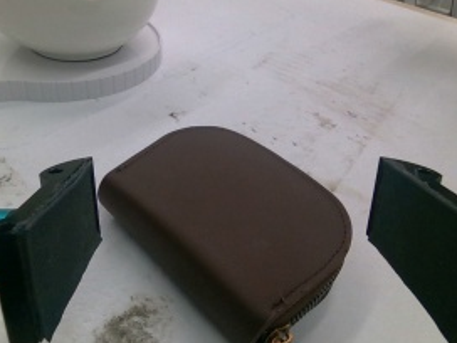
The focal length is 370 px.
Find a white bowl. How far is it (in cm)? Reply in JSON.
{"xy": [71, 14], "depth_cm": 23.3}
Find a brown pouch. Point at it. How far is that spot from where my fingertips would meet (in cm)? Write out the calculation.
Where the fingertips would meet: at (232, 199), depth ≈ 11.4 cm
Brown pouch: at (239, 226), depth ≈ 16.1 cm
Ahead = object depth - fingertip depth = 16.1 - 11.4 = 4.7 cm
Right of the fingertips ≈ 0.7 cm
Down from the fingertips ≈ 1.5 cm
Distance = √(ahead² + right² + down²) = √(4.7² + 0.7² + 1.5²) = 5.0 cm
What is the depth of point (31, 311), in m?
0.066
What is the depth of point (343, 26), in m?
0.471
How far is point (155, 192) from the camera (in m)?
0.169
